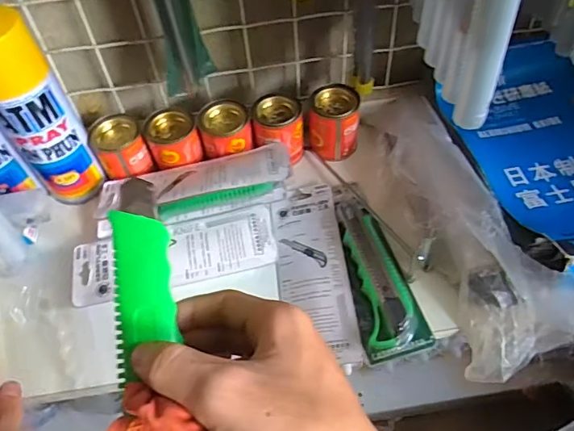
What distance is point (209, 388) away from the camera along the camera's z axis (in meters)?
0.19

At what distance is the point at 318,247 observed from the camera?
472mm

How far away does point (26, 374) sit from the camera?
64.6 cm

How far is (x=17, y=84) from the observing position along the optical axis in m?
0.41

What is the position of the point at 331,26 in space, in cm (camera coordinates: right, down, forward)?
(5.0, -21.1, 52.5)

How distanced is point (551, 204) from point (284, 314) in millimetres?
322

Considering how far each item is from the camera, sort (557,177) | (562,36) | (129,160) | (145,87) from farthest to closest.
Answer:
(145,87) → (129,160) → (557,177) → (562,36)

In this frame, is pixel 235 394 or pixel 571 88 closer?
pixel 235 394

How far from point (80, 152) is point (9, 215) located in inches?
3.60

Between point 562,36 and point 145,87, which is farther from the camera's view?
point 145,87

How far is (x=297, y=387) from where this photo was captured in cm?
19.0

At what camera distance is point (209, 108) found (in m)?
0.51

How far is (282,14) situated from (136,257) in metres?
0.36

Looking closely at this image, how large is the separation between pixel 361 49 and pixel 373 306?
0.26 meters

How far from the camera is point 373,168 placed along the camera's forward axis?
0.52 meters

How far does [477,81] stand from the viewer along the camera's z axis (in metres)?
0.31

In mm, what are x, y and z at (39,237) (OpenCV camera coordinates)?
(-266, 24, 507)

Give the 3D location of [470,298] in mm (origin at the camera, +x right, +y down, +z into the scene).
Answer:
(161, 73, 414)

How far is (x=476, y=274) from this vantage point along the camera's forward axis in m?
0.41

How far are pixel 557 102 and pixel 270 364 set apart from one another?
0.47 m

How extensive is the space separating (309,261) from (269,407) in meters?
0.28

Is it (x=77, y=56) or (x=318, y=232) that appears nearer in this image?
(x=318, y=232)

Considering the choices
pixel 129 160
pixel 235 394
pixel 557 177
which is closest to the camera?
pixel 235 394
